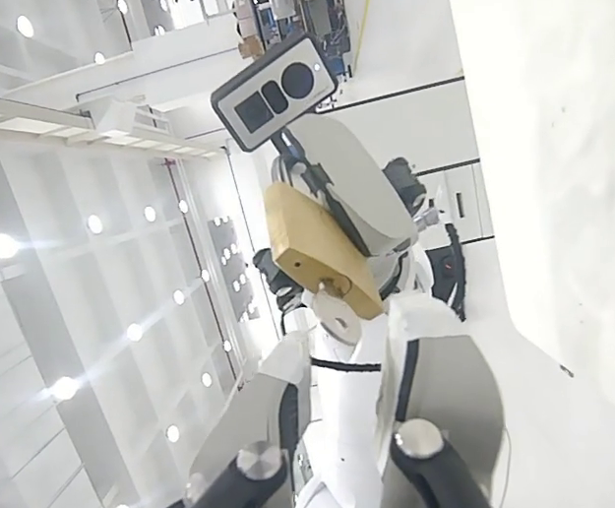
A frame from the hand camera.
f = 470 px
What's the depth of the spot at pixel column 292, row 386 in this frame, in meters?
Approximately 0.122 m.
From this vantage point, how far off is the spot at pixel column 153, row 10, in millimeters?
I'd say 7244 mm.
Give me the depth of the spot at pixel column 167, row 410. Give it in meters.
6.261 m, roughly.
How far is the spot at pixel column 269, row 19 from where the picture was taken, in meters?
Looks like 6.541 m.
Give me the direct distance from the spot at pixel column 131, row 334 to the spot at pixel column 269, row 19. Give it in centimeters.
Looks like 442.1 cm.
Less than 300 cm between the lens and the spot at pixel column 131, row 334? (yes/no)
No
